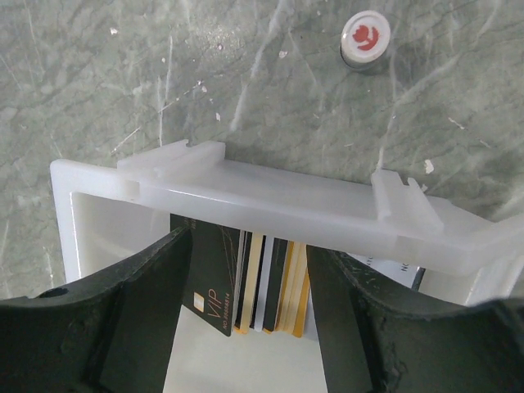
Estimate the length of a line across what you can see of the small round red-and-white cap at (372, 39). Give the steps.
Real size ≈ 1.5 cm
Opposite edges: (341, 39), (390, 39)
Size in pixels = 390 - 341 = 49 px
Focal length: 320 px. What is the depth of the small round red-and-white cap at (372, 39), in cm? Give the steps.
Depth = focal length · real size / size in pixels = 320 · 1.5 / 49 = 9.8 cm
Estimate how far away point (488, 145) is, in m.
0.14
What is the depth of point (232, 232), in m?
0.16
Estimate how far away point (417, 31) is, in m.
0.14
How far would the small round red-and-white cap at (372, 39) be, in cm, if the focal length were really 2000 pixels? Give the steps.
Depth = focal length · real size / size in pixels = 2000 · 1.5 / 49 = 61.2 cm
